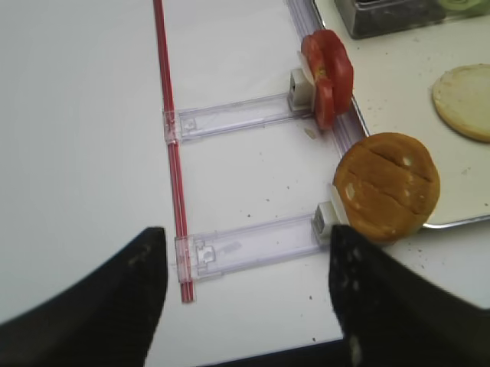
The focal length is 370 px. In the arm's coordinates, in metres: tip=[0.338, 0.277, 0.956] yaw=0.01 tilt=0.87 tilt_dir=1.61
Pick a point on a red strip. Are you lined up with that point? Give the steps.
Red strip: pixel (176, 171)
Where the gripper would land if lowered straight down: (257, 320)
Gap right in the picture ≈ -0.076 m
Gap up in the picture ≈ 0.137 m
Picture right, in the arm's axes = (cos(yaw), sin(yaw)) = (cos(0.01), sin(0.01)) = (1.000, 0.010)
Picture up, in the arm's axes = (-sin(yaw), cos(yaw)) = (-0.010, 1.000)
Move = gap right × picture right + gap up × picture up = -0.076 × (1.000, 0.010) + 0.137 × (-0.010, 1.000) = (-0.077, 0.136) m
New position = tip + move = (0.338, 0.277) + (-0.077, 0.136) = (0.261, 0.413) m
Distance to move = √((-0.077)² + 0.136²) = 0.156 m
Lined up (within 0.02 m)? 0.156 ≥ 0.02, so no
